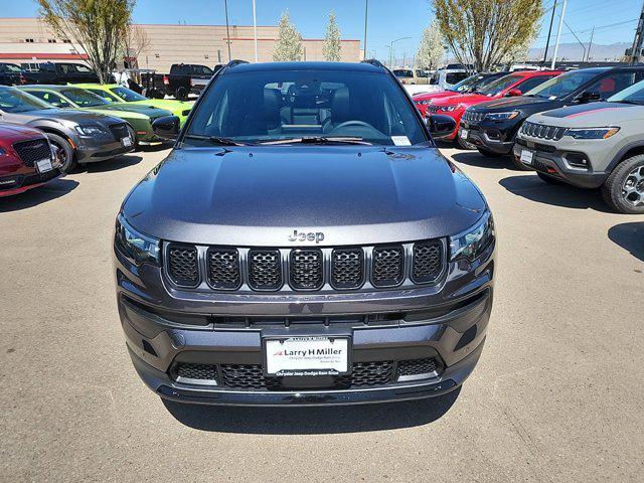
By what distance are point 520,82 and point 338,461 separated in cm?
1142

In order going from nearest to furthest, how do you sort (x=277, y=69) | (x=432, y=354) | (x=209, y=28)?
(x=432, y=354) → (x=277, y=69) → (x=209, y=28)

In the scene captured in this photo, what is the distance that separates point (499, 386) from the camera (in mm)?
2588

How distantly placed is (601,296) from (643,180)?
122 inches

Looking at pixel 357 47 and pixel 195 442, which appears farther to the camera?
pixel 357 47

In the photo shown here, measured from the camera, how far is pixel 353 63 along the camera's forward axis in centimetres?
358

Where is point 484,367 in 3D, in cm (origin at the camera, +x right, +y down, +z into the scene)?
(101, 78, 276)

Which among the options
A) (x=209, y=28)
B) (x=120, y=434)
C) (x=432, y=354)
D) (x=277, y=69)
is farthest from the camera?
(x=209, y=28)

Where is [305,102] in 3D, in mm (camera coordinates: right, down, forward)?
(-119, -997, 3188)

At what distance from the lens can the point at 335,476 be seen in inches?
79.4

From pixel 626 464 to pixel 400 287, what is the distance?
1.40 m

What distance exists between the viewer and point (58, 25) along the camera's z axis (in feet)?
67.2

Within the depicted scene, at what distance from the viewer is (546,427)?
7.49 ft

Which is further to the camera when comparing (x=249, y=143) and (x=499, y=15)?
(x=499, y=15)

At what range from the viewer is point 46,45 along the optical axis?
211ft

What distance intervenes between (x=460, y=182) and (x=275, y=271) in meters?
1.13

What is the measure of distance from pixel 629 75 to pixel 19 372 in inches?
378

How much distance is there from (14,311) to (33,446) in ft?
5.43

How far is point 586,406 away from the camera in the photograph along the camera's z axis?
7.97 feet

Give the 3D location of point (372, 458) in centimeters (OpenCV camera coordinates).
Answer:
(24, 103, 211)

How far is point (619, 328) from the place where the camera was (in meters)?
3.20

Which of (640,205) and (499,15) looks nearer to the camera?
(640,205)

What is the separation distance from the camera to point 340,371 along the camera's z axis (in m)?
1.82
